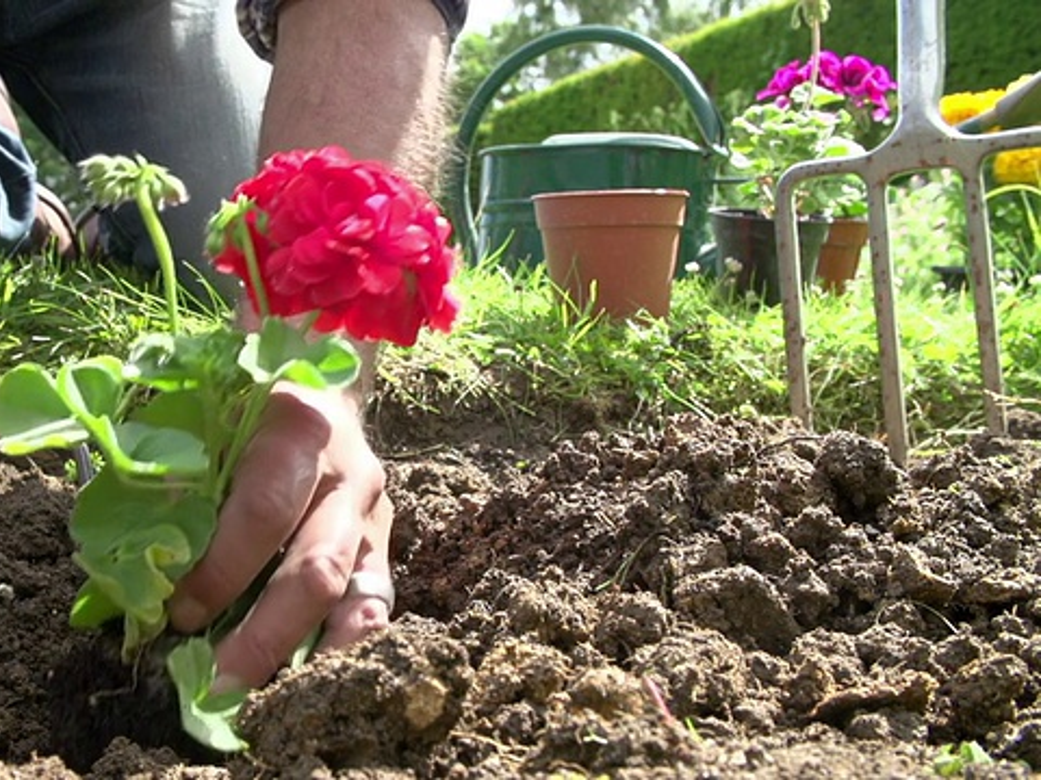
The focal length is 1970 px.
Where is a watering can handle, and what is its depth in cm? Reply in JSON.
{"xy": [564, 40], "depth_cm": 183.9}
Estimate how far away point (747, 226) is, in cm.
167.7
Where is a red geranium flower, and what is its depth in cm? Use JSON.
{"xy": [345, 248], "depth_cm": 95.6}
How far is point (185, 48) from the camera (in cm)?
161.6
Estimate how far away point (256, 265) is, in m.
0.979
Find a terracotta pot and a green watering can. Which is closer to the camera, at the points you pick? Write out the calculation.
Terracotta pot: pixel (612, 248), depth ≈ 153.1 cm
Green watering can: pixel (584, 157), depth ≈ 181.3 cm
Compare the depths: 153.1 < 181.3
Closer: terracotta pot
